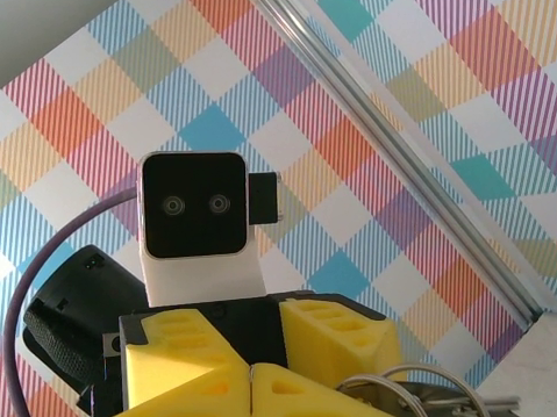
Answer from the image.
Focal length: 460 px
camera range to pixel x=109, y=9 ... 772 mm
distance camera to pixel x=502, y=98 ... 617 mm
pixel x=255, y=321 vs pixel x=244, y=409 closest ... Pixel x=244, y=409
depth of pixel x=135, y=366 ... 109 mm
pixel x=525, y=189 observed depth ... 710 mm
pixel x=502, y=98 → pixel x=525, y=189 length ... 167 mm
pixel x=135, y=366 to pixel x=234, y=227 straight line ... 86 mm
